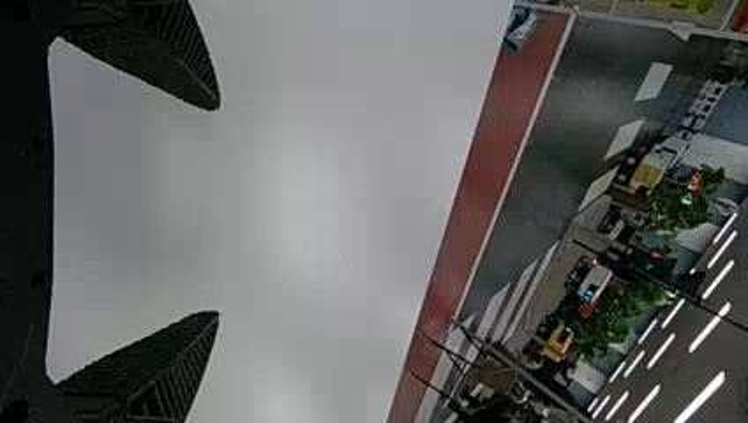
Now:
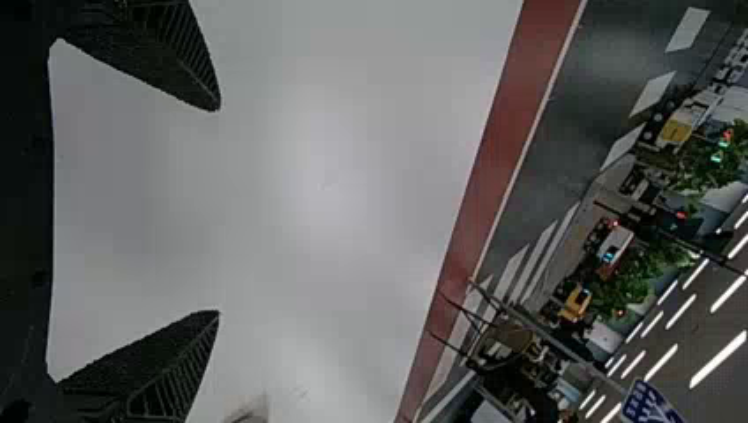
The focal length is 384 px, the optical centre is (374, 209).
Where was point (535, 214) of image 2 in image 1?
[516, 252]
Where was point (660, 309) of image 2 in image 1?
[641, 348]
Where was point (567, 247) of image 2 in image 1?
[548, 285]
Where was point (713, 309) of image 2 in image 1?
[691, 348]
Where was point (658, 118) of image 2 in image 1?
[631, 162]
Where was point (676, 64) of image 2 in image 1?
[645, 112]
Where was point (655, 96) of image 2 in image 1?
[627, 140]
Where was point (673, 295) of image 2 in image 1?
[652, 334]
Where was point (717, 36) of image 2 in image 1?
[680, 87]
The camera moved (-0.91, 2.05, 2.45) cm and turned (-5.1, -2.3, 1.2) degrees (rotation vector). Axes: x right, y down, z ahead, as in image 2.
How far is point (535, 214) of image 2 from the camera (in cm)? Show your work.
Same point in image 1: (516, 252)
Lens distortion: small
With the camera's turn undone = (516, 252) rotated by (5.1, 2.3, -1.2) degrees = (533, 215)
Parallax in x = 533 - 535 = -2 px, too small to triangulate
Estimated depth ≈ 442.8 cm
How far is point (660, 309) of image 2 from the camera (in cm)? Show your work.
Same point in image 1: (641, 348)
Lens distortion: small
With the camera's turn undone = (641, 348) rotated by (5.1, 2.3, -1.2) degrees = (659, 308)
Parallax in x = 659 - 660 = -1 px, too small to triangulate
Estimated depth ≈ 877.2 cm
